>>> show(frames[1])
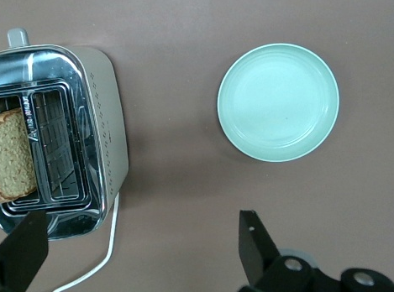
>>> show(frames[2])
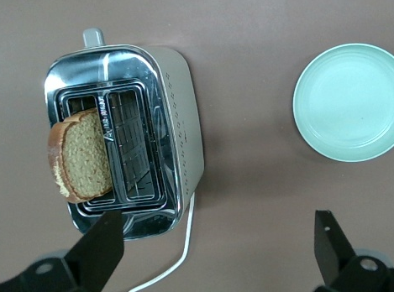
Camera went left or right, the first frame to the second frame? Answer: left
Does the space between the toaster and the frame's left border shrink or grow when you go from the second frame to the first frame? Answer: shrink
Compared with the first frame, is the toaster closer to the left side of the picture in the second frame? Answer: no
